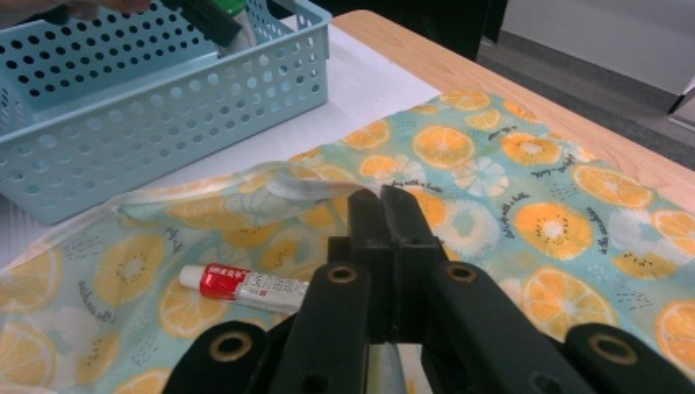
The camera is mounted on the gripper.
Give a pixel on the basket, and its distance along the optical axis in cm. (164, 105), 26.8 centimetres
Point to a red-and-white tube. (246, 286)
What depth would a depth sensor at the camera report for pixel (289, 237)? roughly 24.0 centimetres
Judge whether pixel (556, 160) lies more than 10 centimetres away from the camera. yes
